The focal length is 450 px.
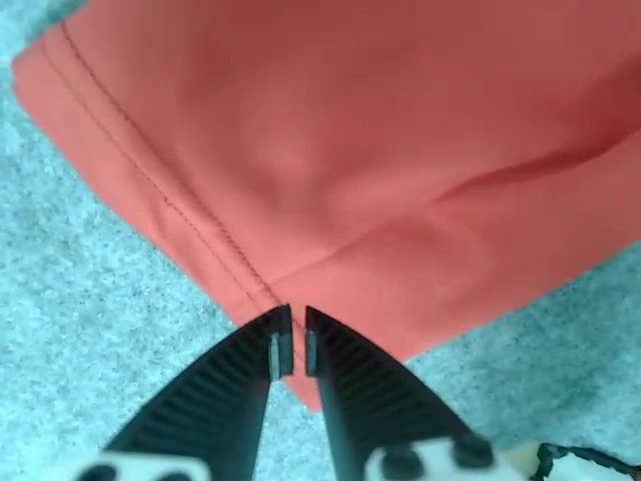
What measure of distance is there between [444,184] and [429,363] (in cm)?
8.0

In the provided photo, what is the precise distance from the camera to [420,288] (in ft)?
0.56

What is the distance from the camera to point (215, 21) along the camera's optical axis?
0.12m

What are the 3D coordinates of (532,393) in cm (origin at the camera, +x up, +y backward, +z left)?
(-6.8, -20.4, -9.6)

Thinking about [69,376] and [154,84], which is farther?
[69,376]

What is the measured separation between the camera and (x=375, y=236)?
0.16 metres

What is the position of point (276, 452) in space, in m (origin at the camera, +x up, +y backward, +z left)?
(-0.096, -0.206, 0.019)

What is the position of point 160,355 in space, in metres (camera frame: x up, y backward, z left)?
(-0.044, -0.174, 0.060)

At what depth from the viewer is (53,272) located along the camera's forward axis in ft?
0.50

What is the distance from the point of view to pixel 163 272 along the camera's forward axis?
0.513ft

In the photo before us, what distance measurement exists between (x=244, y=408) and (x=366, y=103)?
9.1 cm

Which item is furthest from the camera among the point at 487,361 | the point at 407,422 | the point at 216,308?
the point at 487,361

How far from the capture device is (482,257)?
6.52 inches

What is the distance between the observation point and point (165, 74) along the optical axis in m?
0.13

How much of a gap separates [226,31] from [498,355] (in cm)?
16.0

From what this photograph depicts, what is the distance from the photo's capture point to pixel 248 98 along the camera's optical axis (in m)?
0.13

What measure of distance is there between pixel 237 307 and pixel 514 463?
17.1 cm

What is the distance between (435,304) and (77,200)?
5.10 inches

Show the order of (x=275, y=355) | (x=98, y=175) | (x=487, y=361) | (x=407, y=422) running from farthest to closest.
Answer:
(x=487, y=361), (x=98, y=175), (x=275, y=355), (x=407, y=422)

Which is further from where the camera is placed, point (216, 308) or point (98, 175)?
point (216, 308)

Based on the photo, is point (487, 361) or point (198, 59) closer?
point (198, 59)

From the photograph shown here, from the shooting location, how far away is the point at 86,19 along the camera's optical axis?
4.63 inches
